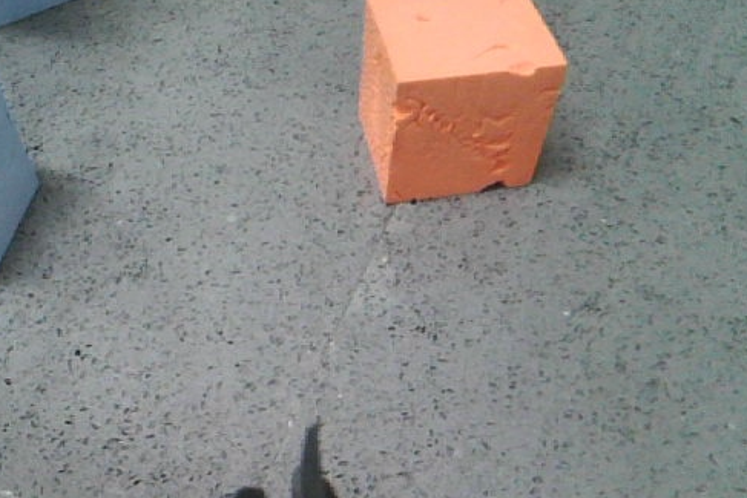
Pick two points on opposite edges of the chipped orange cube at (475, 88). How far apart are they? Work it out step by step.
True size ≈ 8.6 cm
Endpoints: (360, 99), (563, 80)
Size in the image = √((563 − 360)² + (99 − 80)²) = 204 px
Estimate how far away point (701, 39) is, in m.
0.375
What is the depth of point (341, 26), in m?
0.396
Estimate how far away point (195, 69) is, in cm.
38.0
